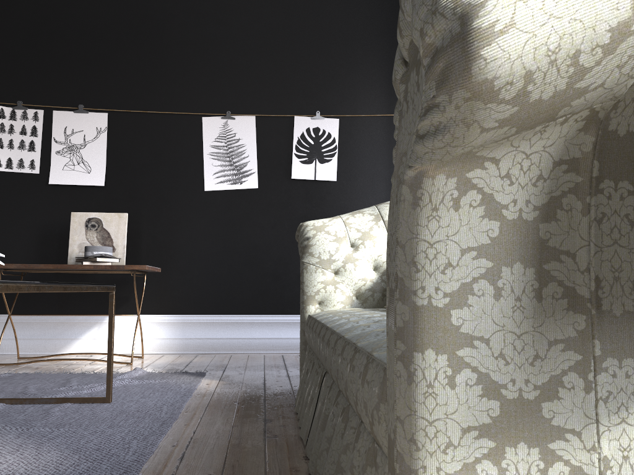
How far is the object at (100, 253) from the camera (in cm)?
411.3
